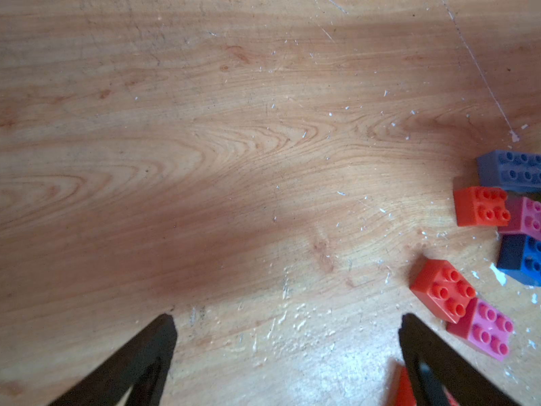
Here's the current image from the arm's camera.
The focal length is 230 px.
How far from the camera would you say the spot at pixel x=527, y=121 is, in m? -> approx. 0.227 m
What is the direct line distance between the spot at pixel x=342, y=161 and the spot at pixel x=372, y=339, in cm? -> approx. 13.5 cm
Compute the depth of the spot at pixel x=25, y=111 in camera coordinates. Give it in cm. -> approx. 17.8 cm
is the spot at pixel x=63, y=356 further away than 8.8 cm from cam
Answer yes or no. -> yes
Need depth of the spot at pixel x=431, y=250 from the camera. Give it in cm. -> approx. 19.0 cm
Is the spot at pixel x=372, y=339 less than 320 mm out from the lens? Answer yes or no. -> yes
